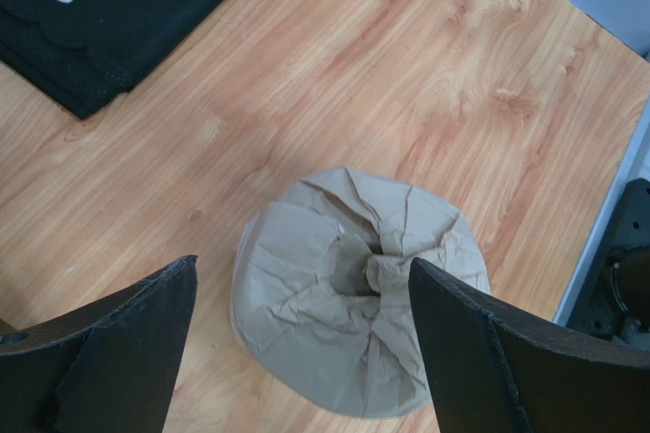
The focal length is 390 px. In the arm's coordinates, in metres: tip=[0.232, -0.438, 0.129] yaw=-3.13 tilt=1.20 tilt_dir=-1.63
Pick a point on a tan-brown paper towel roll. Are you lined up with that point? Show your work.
Tan-brown paper towel roll: at (332, 242)
Where the gripper would land if lowered vertically: (302, 269)
Gap right in the image ≈ 0.011 m
Gap up in the image ≈ 0.011 m
Image right, in the arm's axes = (cos(yaw), sin(yaw)) = (cos(-3.13), sin(-3.13)) = (-1.000, -0.012)
Image up, in the arm's axes = (-sin(yaw), cos(yaw)) = (0.012, -1.000)
Move = gap right * image right + gap up * image up = 0.011 * (-1.000, -0.012) + 0.011 * (0.012, -1.000) = (-0.011, -0.011) m
New position = tip + move = (0.232, -0.438) + (-0.011, -0.011) = (0.221, -0.449) m
Distance to move = sqrt((-0.011)^2 + (-0.011)^2) = 0.016 m
Lined up (within 0.02 m)? 0.016 < 0.02, so yes
